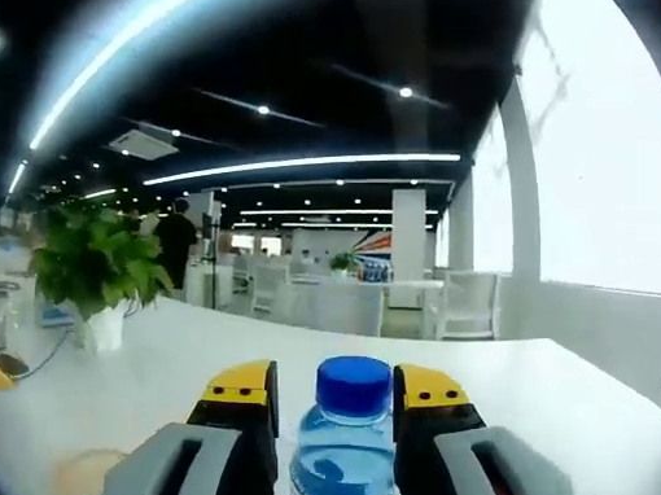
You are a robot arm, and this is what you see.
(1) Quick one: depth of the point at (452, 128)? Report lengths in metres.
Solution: ~3.117m.
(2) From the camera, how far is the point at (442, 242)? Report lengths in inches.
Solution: ~207.3in.
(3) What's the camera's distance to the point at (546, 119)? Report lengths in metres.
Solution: ~1.324m.
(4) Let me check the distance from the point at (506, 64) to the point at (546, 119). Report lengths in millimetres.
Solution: ~1003mm.
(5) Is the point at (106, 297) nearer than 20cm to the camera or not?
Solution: No.
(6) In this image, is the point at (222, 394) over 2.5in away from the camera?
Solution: Yes.
